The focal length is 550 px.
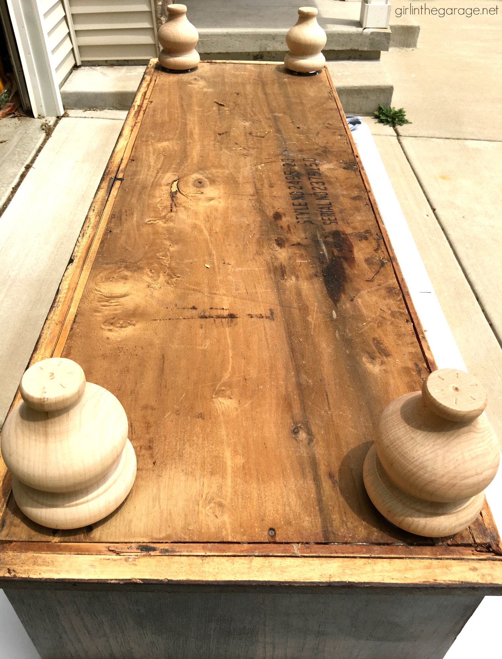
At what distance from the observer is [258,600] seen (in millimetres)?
966

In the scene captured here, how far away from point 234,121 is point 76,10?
94.8 inches

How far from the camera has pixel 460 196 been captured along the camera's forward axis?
309 centimetres

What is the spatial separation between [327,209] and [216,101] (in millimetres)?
920

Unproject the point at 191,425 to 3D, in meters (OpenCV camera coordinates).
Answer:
(-0.12, 0.19, 1.08)

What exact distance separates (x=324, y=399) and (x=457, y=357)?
94 cm

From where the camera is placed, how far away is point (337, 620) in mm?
1016

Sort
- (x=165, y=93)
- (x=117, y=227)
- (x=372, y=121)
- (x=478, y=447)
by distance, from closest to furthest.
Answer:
(x=478, y=447)
(x=117, y=227)
(x=165, y=93)
(x=372, y=121)

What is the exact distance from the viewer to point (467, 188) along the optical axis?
316 cm

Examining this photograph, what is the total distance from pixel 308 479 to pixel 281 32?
12.0 feet

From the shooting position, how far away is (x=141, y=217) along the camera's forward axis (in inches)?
63.7

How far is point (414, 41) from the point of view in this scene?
16.0ft

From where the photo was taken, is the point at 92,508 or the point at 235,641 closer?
the point at 92,508

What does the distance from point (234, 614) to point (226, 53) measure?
3.84 metres

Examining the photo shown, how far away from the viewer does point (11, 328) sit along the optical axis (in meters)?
2.20

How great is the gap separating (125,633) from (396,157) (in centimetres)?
311

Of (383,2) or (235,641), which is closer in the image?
(235,641)

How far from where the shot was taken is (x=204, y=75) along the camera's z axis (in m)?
2.52

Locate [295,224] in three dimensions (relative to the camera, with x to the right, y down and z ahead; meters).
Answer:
(0.13, -0.31, 1.63)

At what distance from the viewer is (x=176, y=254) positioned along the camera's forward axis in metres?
1.50

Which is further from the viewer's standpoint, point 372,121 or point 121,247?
point 372,121

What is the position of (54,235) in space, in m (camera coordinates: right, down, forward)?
(-0.96, -0.46, 2.69)

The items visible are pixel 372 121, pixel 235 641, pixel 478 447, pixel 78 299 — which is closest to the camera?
pixel 478 447
